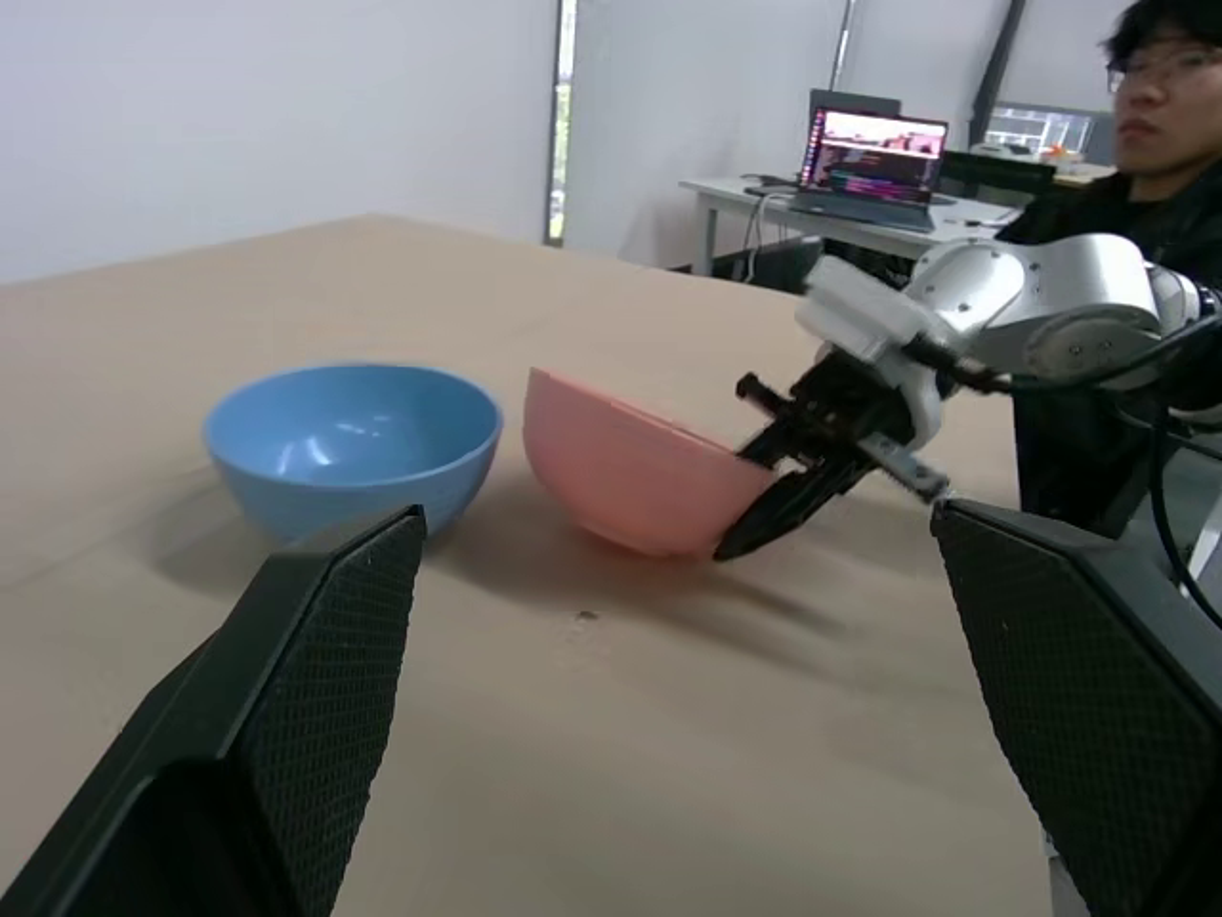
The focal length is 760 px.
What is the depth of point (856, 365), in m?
0.31
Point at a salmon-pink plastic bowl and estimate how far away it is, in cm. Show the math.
Pixel: (642, 482)
Endpoints: (524, 431), (734, 522)
Apparent span = √((734 - 524)² + (522 - 431)²) = 229 px
True span ≈ 9.9 cm
Distance = focal length × true span / apparent span = 760 × 9.9 / 229 = 32.9 cm
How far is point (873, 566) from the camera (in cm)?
35.5
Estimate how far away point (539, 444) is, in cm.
32.7
